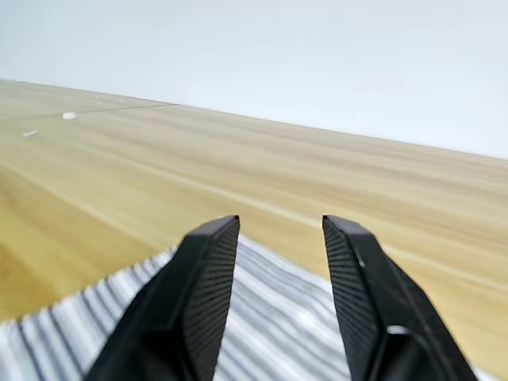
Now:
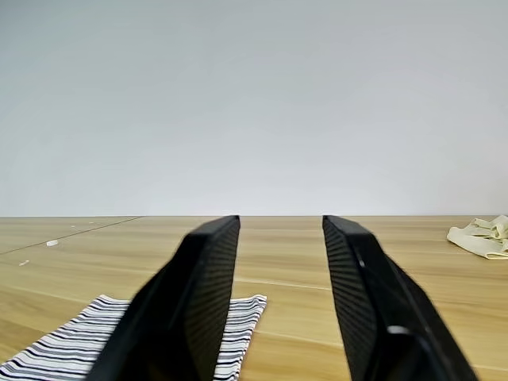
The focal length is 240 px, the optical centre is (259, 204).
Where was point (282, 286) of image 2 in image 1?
hidden
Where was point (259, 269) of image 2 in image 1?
hidden
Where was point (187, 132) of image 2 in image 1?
out of view
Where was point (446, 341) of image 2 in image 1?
on the gripper
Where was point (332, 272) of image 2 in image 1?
on the gripper
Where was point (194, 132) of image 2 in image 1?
out of view
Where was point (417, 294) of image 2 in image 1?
on the gripper
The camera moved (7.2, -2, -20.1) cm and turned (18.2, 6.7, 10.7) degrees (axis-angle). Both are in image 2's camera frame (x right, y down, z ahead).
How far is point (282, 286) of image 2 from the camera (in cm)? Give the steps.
Match in image 1: hidden, so can't triangulate
Depth by eye ≈ 34.6 cm
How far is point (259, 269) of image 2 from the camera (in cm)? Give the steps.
Match in image 1: hidden, so can't triangulate
Depth by eye ≈ 40.0 cm
